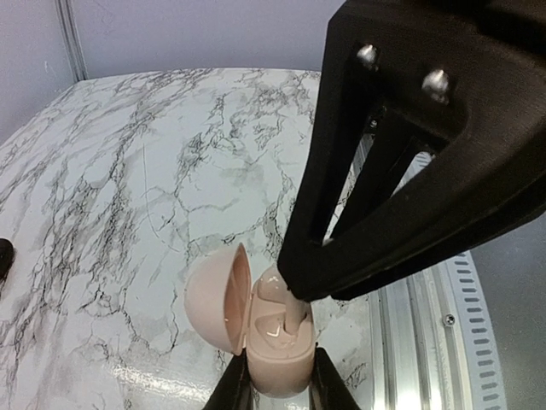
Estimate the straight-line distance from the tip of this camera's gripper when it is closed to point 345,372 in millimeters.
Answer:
123

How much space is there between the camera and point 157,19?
0.561 meters

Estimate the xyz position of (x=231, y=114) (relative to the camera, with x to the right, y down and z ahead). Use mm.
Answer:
(-74, -154, 438)

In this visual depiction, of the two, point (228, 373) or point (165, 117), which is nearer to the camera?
point (228, 373)

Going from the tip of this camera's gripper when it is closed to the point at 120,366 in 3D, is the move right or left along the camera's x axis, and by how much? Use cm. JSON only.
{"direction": "left", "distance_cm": 12.3}

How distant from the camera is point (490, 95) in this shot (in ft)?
0.123

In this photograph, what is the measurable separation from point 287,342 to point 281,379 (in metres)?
0.012

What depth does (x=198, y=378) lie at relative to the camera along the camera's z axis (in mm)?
179

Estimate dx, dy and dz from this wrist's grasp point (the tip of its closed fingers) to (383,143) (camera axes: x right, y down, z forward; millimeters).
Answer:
(36, -76, 1)

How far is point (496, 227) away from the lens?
62mm

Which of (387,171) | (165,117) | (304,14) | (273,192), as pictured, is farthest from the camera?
(304,14)

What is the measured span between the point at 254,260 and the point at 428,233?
21.1 centimetres

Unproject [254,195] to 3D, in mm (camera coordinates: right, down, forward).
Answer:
(-25, -17, 310)

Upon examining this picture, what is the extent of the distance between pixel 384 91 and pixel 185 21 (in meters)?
0.702

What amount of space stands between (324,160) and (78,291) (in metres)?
0.261

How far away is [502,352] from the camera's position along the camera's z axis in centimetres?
18.4

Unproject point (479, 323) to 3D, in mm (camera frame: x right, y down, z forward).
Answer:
(186, 104, 207)

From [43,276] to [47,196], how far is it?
13.9 cm

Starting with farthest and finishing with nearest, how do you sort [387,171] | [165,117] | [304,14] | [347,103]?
[304,14] → [165,117] → [387,171] → [347,103]

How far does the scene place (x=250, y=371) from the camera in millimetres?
75

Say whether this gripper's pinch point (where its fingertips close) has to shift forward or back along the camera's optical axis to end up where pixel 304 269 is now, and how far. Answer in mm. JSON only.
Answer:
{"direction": "back", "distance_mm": 18}

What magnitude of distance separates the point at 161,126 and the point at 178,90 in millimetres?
146

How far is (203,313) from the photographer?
74mm

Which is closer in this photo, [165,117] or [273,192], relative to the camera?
[273,192]

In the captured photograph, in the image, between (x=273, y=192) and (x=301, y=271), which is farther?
(x=273, y=192)

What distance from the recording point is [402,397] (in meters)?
0.169

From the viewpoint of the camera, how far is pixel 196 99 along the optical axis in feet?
1.581
